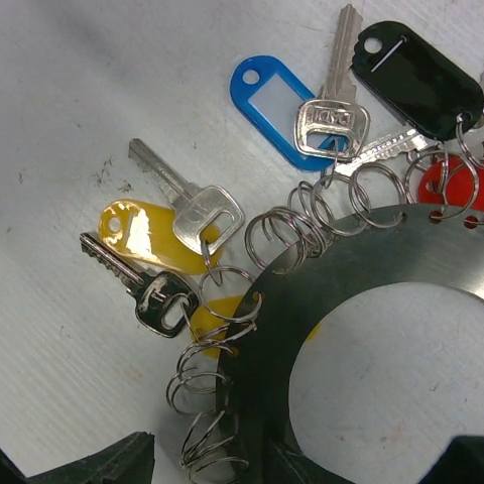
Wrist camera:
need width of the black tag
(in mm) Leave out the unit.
21
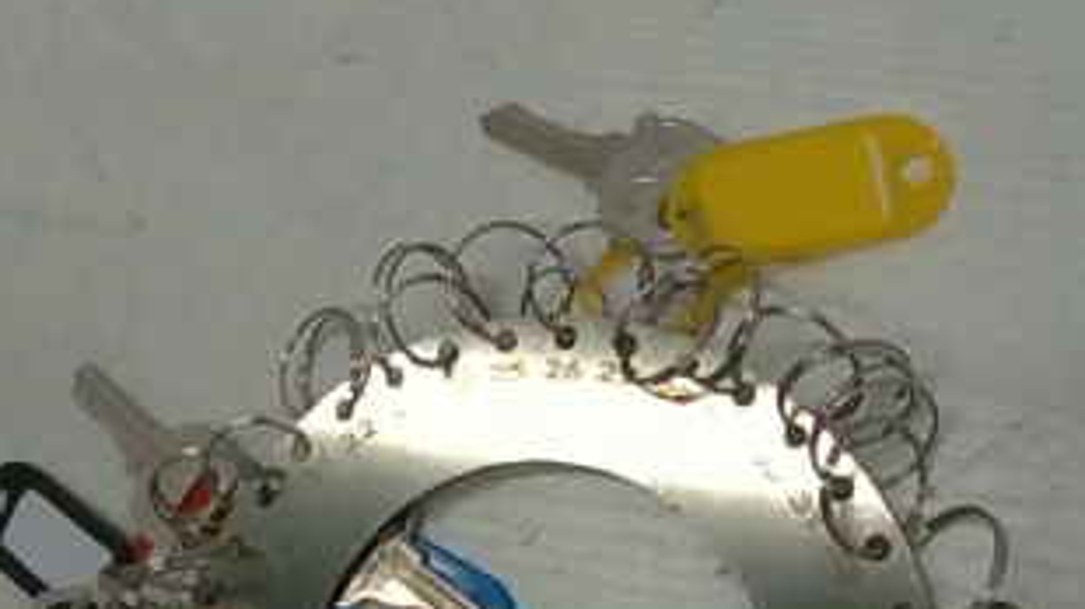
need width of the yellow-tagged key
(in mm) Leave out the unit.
21
